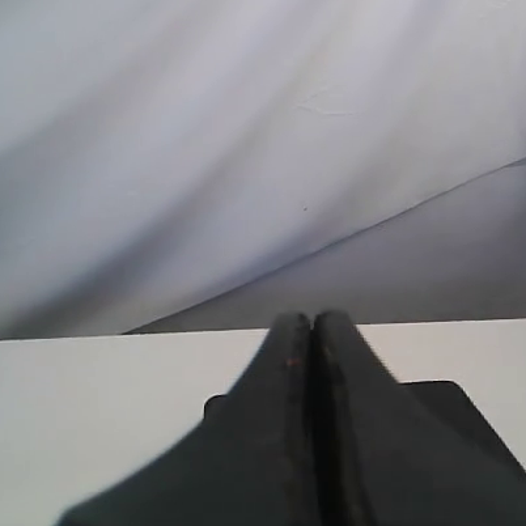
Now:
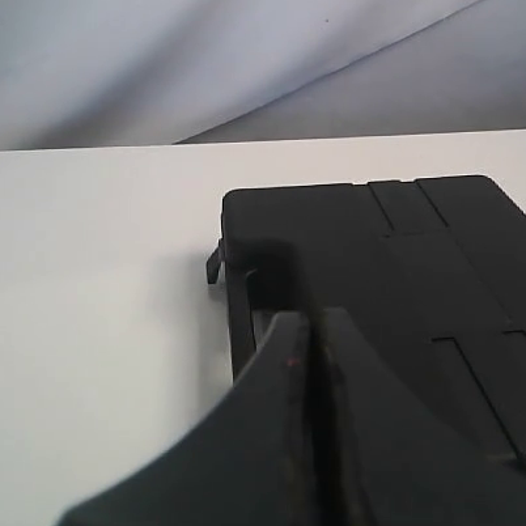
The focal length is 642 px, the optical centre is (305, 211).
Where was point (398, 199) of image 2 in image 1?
hidden
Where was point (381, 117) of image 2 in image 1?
[357, 294]
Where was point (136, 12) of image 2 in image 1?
[130, 202]
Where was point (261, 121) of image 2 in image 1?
[242, 298]
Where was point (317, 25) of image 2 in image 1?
[296, 212]
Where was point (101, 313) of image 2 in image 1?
out of view
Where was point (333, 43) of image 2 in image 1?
[311, 228]
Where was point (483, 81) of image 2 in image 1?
[451, 263]
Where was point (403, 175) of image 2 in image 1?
hidden
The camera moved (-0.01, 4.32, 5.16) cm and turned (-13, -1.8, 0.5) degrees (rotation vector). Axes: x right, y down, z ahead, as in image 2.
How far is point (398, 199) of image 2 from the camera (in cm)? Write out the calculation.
In image 1: hidden, so can't triangulate
Estimated depth ≈ 47.0 cm
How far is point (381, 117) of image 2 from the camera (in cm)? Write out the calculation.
In image 1: (357, 294)
Lens distortion: small
With the camera's turn undone = (357, 294) rotated by (13, 1.8, -0.5) degrees = (377, 147)
Shift in y = 147 - 117 = 30 px
Pixels from centre = 147 - 211 = -64 px
Depth = (focal length × move down - pixels from centre × move ahead) / shift = (642 × 4.32 - (-64) × 5.16) / 30 = (2773.44 - (-330.24)) / 30 = 3103.68 / 30 = 103.5 cm
